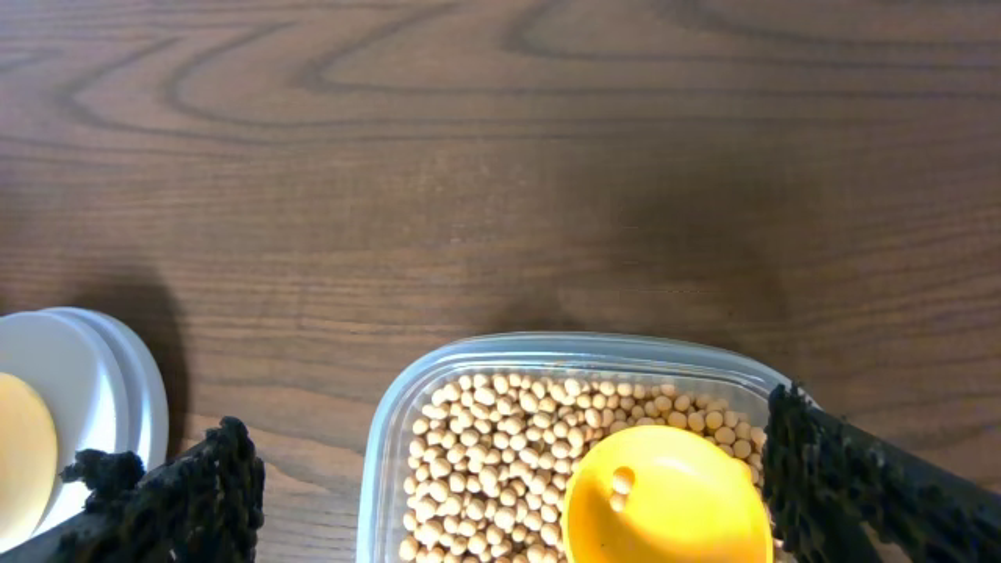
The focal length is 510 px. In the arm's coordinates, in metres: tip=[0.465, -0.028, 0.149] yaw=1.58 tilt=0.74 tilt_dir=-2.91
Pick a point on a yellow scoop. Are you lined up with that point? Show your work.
Yellow scoop: pixel (685, 516)
Where the gripper would land, going straight down: (550, 448)
Offset right in the image ≈ 0.046 m
Offset up in the image ≈ -0.022 m
Image right, in the arm's axes = (cos(yaw), sin(yaw)) = (cos(1.58), sin(1.58)) = (-0.009, 1.000)
Image up, in the arm's axes = (-sin(yaw), cos(yaw)) = (-1.000, -0.009)
Move = offset right × image right + offset up × image up = 0.046 × (-0.009, 1.000) + (-0.022) × (-1.000, -0.009) = (0.022, 0.046) m
New position = tip + move = (0.465, -0.028) + (0.022, 0.046) = (0.487, 0.018) m
Length of the move = √(0.022² + 0.046²) = 0.051 m
Lined up (within 0.02 m)? 0.051 ≥ 0.02, so no
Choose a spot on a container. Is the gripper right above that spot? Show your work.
Container: pixel (645, 360)
Where the gripper would land, going straight down: (550, 448)
Offset right in the image ≈ 0.035 m
Offset up in the image ≈ 0.030 m
Image right, in the arm's axes = (cos(yaw), sin(yaw)) = (cos(1.58), sin(1.58)) = (-0.009, 1.000)
Image up, in the arm's axes = (-sin(yaw), cos(yaw)) = (-1.000, -0.009)
Move = offset right × image right + offset up × image up = 0.035 × (-0.009, 1.000) + 0.030 × (-1.000, -0.009) = (-0.030, 0.035) m
New position = tip + move = (0.465, -0.028) + (-0.030, 0.035) = (0.435, 0.007) m
Length of the move = √((-0.030)² + 0.035²) = 0.046 m
Lined up (within 0.02 m)? 0.046 ≥ 0.02, so no
